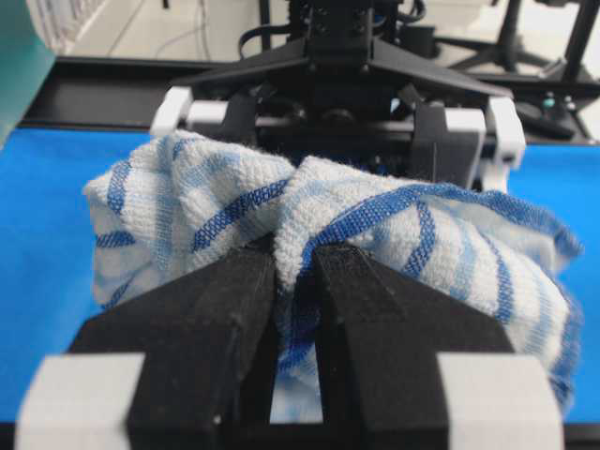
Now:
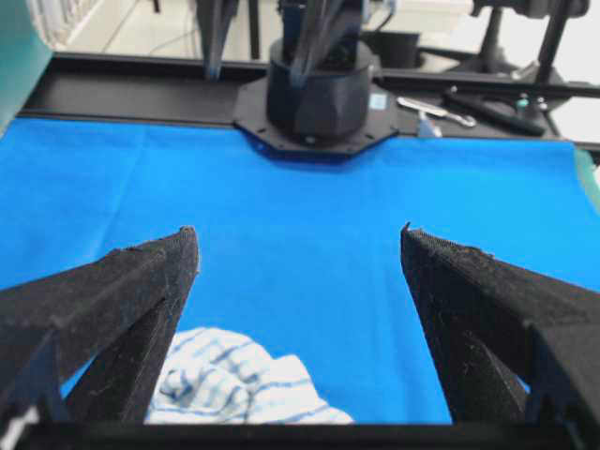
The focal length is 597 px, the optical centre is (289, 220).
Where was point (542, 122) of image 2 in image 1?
[570, 123]
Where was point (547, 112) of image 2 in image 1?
[575, 112]
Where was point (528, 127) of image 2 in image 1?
[555, 129]
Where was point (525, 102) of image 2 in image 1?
[552, 102]
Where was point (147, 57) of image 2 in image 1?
[153, 60]
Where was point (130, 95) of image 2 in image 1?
[135, 100]
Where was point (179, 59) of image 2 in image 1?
[185, 62]
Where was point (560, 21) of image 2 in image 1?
[590, 13]
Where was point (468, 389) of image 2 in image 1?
on the gripper
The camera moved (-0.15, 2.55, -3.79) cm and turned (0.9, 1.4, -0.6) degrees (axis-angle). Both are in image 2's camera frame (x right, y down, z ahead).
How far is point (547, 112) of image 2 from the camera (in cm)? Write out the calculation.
Match in image 1: (575, 112)
Lens distortion: small
With the camera's turn undone = (575, 112) rotated by (-0.9, -1.4, 0.6) degrees = (558, 126)
Disparity in y = 126 − 112 = 14 px
Pixels from centre = 126 − 220 = -94 px
Depth = (focal length × move down − pixels from centre × move ahead) / disparity = (597 × 2.55 − (-94) × (-3.79)) / 14 = (1522.35 − 356.26) / 14 = 1166.09 / 14 = 83.3 cm
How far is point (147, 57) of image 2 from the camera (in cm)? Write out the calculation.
Match in image 1: (153, 60)
Lens distortion: small
With the camera's turn undone = (153, 60) rotated by (-0.9, -1.4, 0.6) degrees = (140, 68)
Disparity in y = 68 − 57 = 11 px
Pixels from centre = 68 − 220 = -152 px
Depth = (focal length × move down − pixels from centre × move ahead) / disparity = (597 × 2.55 − (-152) × (-3.79)) / 11 = (1522.35 − 576.08) / 11 = 946.27 / 11 = 86.0 cm
